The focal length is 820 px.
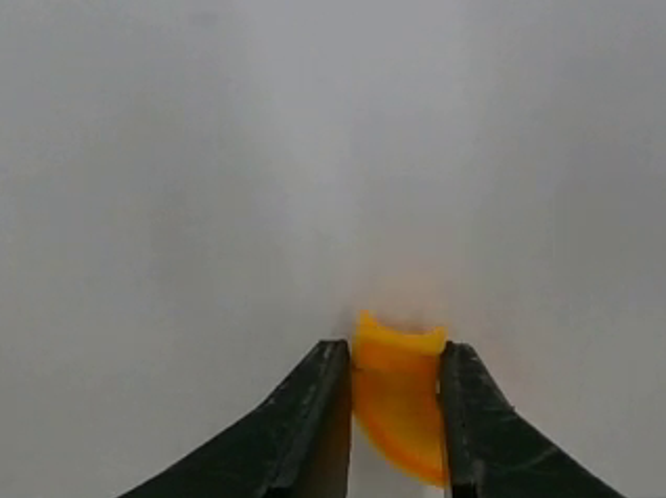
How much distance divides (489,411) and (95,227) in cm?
8.4

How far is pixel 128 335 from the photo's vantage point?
16.3cm

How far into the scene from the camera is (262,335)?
16.1 cm

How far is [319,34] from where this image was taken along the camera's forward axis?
137 millimetres

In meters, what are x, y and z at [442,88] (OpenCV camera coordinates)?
(0.019, -0.027, 0.139)

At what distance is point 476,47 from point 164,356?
8.4 cm

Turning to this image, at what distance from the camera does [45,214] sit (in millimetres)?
154

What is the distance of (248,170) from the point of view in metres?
0.148

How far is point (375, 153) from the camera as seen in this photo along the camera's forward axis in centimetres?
14.4

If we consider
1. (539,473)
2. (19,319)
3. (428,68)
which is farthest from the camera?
(19,319)

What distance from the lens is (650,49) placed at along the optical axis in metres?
0.133

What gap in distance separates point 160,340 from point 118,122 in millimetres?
43

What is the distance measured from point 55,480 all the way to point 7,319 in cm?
3.9

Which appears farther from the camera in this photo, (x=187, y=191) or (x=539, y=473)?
(x=187, y=191)

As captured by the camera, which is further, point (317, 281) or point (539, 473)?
point (317, 281)

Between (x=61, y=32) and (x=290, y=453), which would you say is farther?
(x=61, y=32)

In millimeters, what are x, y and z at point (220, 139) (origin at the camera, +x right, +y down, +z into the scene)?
(-19, -19, 146)

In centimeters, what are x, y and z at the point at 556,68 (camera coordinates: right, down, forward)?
(3.8, -3.1, 13.6)

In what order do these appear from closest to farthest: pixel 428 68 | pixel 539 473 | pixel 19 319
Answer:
pixel 539 473 < pixel 428 68 < pixel 19 319

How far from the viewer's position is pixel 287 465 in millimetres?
90

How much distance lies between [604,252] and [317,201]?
0.054m

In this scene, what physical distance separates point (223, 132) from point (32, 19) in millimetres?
35

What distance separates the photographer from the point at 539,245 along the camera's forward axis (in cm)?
14.9
